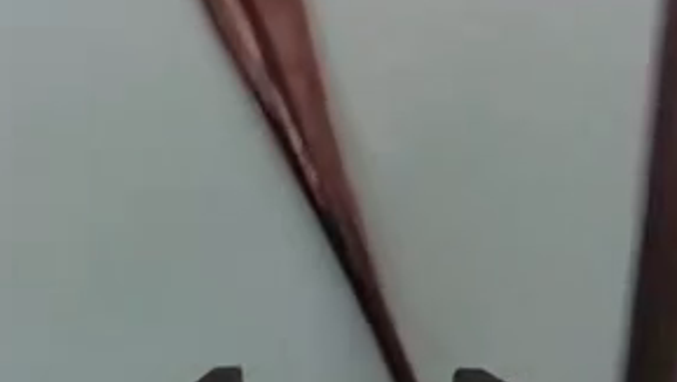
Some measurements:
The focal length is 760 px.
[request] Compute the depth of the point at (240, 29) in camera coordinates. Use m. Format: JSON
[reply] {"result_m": 0.133}
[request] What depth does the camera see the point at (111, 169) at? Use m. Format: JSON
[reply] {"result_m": 0.128}
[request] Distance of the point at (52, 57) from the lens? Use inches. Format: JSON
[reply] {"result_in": 4.9}
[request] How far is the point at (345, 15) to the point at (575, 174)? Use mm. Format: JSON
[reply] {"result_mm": 56}
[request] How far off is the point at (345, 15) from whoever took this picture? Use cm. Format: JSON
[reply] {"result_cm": 13.9}
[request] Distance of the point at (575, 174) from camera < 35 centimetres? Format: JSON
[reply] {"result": true}
